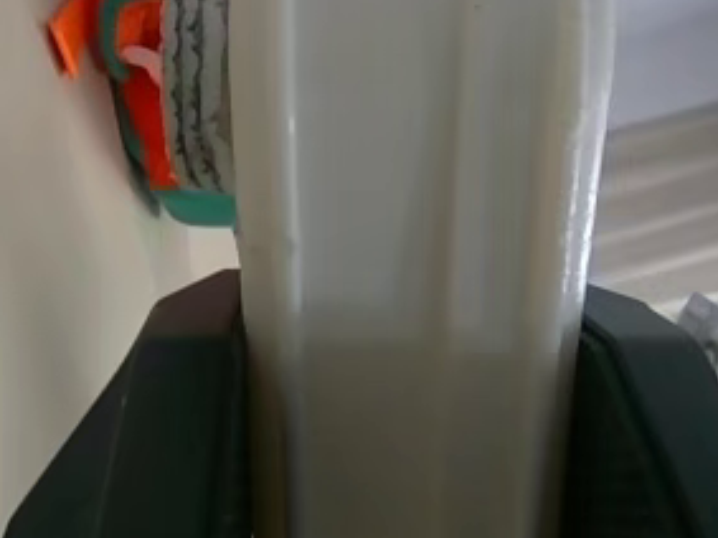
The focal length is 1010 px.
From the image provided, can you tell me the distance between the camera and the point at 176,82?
8.6cm

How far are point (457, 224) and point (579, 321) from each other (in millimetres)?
12

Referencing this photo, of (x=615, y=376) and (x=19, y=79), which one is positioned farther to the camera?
(x=19, y=79)

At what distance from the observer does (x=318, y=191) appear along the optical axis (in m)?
0.074

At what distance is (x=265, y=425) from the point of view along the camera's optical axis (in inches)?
3.11

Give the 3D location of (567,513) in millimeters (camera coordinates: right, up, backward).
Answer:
(16, -19, -81)

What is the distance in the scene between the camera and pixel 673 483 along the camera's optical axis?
6.4 centimetres

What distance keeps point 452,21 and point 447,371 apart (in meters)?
0.026

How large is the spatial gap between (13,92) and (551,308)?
21.5cm

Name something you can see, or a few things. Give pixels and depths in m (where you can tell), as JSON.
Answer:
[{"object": "white box", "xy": [422, 308], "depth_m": 0.075}, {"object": "backpack", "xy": [181, 3]}]

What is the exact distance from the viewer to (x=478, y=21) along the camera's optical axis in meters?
0.073

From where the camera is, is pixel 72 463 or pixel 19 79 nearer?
pixel 72 463

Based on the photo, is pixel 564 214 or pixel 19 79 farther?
pixel 19 79

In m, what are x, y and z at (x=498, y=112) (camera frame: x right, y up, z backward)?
(0.010, 0.011, -0.073)

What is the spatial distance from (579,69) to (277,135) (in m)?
0.022

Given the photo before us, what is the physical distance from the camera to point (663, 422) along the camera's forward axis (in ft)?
0.224

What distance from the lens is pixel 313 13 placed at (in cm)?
7.3

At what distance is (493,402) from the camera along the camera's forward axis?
0.250ft
